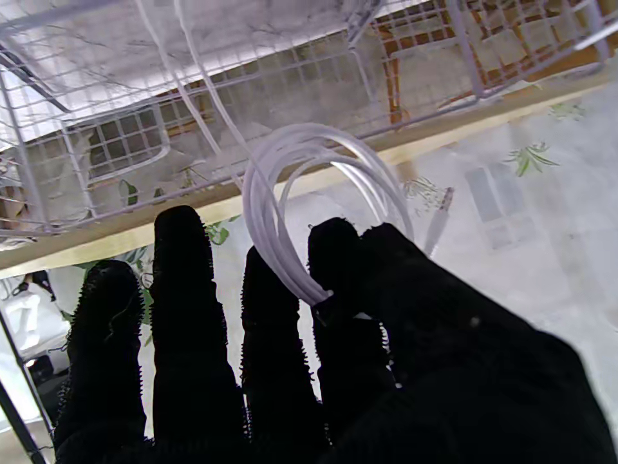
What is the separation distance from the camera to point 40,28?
0.26 m

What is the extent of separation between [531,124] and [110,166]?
78.8 centimetres

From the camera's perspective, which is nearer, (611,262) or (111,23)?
(111,23)

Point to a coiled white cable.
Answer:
(293, 186)

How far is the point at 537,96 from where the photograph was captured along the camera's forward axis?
204 millimetres

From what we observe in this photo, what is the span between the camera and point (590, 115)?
2.163 ft

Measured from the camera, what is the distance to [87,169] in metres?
0.66

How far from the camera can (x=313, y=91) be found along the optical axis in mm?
659

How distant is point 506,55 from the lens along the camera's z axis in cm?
67.6

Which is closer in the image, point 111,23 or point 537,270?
point 111,23

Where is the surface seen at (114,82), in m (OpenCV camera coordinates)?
(-0.215, -0.165, 0.374)

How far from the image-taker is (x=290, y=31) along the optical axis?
40.7cm

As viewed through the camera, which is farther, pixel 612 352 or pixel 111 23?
pixel 612 352

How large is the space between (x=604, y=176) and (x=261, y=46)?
0.63 meters

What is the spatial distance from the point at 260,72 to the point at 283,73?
0.144 feet

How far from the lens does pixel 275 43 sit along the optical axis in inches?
16.61

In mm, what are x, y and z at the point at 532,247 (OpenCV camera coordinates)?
(385, 28, 636)

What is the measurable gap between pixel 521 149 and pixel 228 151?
0.53 meters
